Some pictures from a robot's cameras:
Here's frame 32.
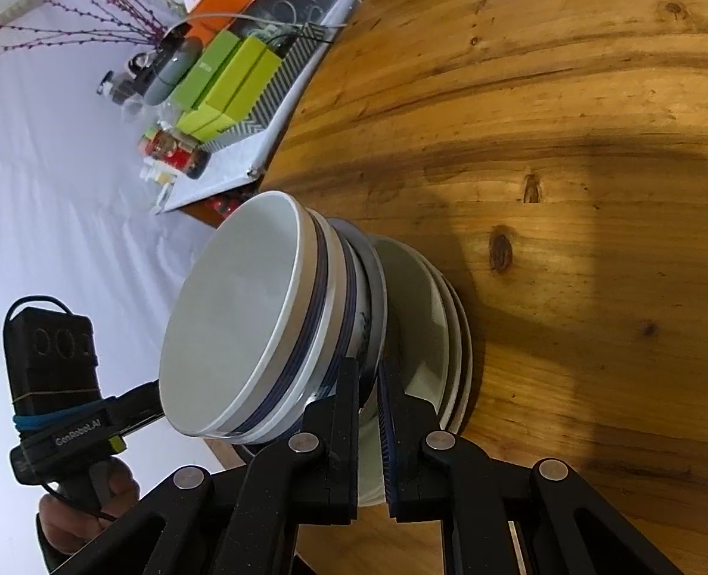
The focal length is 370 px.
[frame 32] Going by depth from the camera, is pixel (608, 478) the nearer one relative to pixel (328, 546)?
Yes.
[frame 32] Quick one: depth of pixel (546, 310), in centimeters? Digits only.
14.9
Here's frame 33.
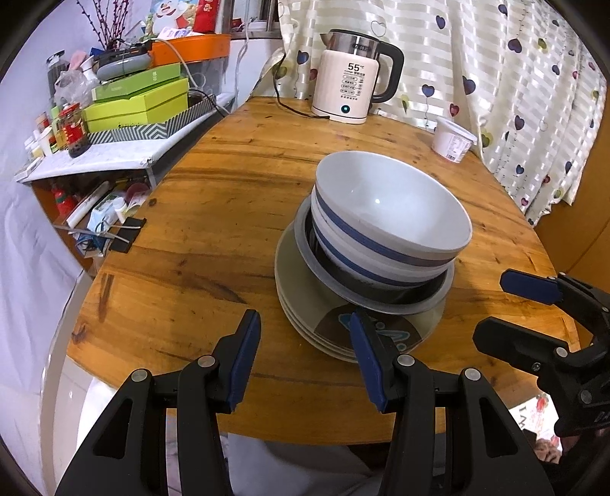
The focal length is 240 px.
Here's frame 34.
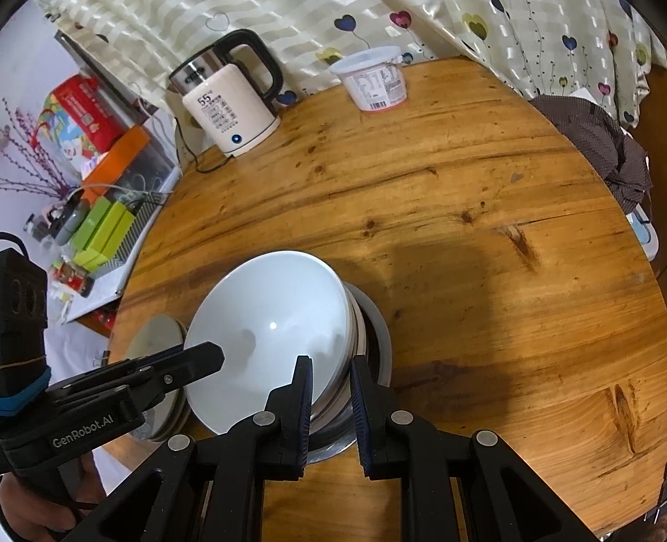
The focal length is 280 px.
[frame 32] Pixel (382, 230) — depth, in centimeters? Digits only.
24.4
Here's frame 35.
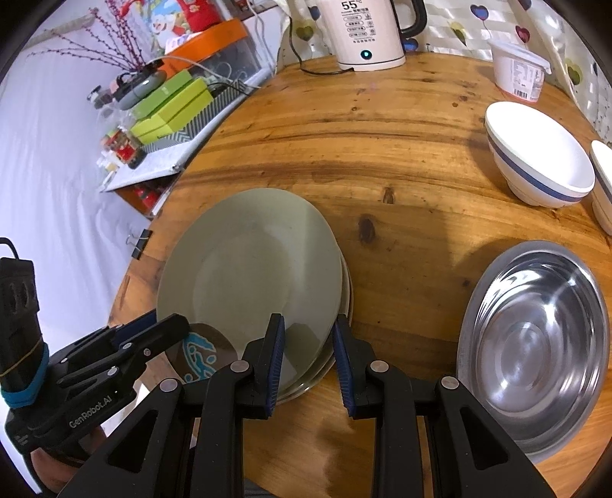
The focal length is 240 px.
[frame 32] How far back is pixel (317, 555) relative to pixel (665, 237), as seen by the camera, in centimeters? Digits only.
7.0
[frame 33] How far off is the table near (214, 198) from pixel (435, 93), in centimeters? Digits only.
76.9
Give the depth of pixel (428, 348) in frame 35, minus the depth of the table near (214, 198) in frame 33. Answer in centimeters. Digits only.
-13.5
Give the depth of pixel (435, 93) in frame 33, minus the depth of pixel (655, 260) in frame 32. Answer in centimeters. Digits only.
42.3
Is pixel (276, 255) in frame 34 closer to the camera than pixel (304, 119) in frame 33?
Yes.
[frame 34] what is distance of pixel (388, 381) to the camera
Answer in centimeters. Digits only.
14.0
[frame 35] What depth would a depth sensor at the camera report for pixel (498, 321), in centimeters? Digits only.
10.9
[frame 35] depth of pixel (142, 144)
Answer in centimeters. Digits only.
53.7
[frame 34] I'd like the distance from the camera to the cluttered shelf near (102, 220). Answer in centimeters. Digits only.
52.4
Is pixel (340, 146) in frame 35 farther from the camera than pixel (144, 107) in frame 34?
No.
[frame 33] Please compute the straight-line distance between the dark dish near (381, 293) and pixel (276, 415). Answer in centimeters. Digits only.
11.0
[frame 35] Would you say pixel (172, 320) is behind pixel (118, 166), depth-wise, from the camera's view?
No.
